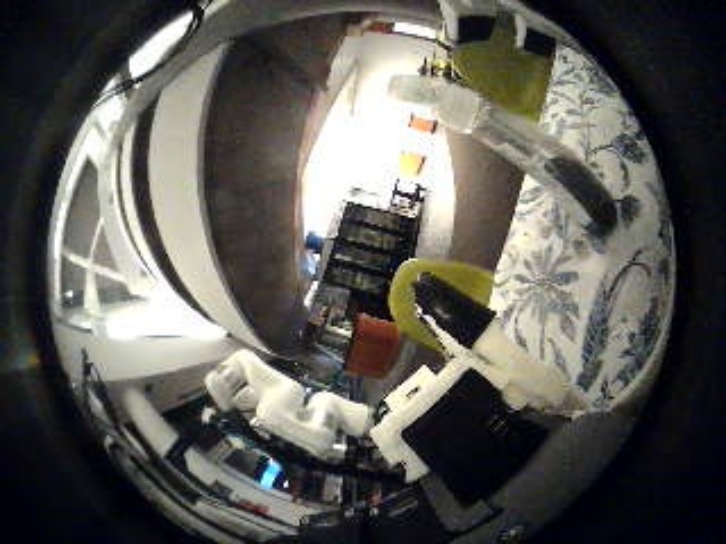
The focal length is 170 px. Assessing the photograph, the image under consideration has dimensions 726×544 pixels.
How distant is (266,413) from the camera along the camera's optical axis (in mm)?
279

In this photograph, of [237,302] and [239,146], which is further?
[237,302]

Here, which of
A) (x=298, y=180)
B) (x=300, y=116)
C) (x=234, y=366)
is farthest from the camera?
(x=298, y=180)

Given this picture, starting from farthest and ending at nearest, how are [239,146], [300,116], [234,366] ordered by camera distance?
1. [300,116]
2. [239,146]
3. [234,366]

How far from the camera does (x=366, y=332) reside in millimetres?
2558

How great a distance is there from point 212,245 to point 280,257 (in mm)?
1110

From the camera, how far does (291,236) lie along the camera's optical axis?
2.38 meters

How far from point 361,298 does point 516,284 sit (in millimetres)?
3406

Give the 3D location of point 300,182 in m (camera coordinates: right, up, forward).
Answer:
(-0.787, 1.112, 2.015)

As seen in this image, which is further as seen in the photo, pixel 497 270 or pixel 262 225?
pixel 262 225

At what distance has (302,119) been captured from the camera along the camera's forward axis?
1.45m

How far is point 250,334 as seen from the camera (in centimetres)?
239.0

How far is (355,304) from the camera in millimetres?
3567

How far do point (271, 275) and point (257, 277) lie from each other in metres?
0.26

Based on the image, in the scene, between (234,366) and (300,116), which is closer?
(234,366)

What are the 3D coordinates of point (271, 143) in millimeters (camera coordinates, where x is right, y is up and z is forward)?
(-869, 1199, 1303)

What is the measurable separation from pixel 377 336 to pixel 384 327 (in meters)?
0.18

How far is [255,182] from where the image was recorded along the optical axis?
138.9 cm

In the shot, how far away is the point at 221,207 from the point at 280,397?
5.079ft

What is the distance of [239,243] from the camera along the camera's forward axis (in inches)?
60.88

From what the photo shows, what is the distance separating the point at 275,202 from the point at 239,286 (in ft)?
3.53

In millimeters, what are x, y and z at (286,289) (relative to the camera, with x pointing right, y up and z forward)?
(-1291, -352, 2839)

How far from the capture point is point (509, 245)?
8.88 inches
